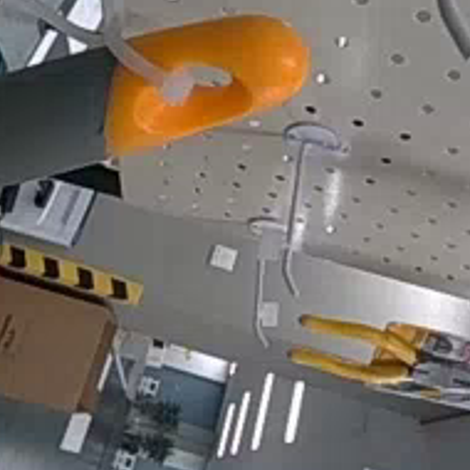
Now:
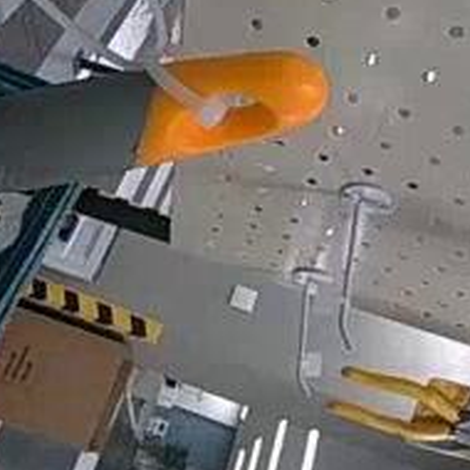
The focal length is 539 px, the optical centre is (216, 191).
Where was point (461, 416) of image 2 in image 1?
[419, 358]
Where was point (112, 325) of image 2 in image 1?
[93, 289]
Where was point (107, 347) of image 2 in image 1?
[90, 311]
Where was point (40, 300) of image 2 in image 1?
[19, 268]
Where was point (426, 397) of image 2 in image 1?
[383, 340]
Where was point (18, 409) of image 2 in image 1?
[3, 376]
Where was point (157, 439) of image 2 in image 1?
[148, 397]
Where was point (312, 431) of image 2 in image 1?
[298, 383]
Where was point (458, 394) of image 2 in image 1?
[415, 336]
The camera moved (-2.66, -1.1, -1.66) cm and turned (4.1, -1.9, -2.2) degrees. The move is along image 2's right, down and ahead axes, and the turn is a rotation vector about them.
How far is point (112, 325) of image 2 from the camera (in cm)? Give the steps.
Match in image 1: (93, 289)
Lens distortion: small
With the camera's turn undone = (93, 289) rotated by (-4.1, 1.9, 2.2) degrees = (105, 324)
Shift in x = 105 − 112 = -7 px, too small to triangulate
Depth ≈ 274.7 cm
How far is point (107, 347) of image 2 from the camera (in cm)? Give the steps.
Match in image 1: (90, 311)
Lens distortion: small
With the camera's turn undone = (90, 311) rotated by (-4.1, 1.9, 2.2) degrees = (101, 346)
Shift in x = 101 − 107 = -6 px, too small to triangulate
Depth ≈ 282.7 cm
